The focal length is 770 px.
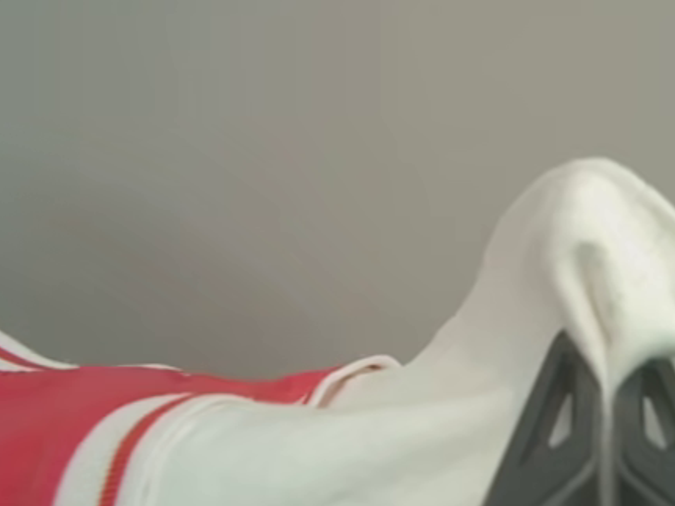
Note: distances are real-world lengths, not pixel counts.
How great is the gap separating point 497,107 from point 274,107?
0.315 ft

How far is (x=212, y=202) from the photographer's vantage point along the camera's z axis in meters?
0.378

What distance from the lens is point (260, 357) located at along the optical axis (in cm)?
40.6

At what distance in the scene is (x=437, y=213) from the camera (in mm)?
321

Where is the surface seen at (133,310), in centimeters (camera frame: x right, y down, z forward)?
(-9.9, 3.0, 43.9)

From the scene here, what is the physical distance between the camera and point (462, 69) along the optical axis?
0.287 meters

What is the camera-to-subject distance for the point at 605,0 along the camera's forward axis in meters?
0.249

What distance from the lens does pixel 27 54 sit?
0.389m

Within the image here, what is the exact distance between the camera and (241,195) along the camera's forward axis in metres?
0.367

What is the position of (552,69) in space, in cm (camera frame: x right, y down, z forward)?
(7.5, -6.6, 26.9)

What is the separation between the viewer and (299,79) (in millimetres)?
324

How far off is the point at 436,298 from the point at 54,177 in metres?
0.195

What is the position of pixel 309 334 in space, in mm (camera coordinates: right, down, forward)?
(-12, 39, 384)

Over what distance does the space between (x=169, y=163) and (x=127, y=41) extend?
53 millimetres

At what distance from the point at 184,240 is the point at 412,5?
171 millimetres

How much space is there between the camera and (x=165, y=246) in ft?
1.340
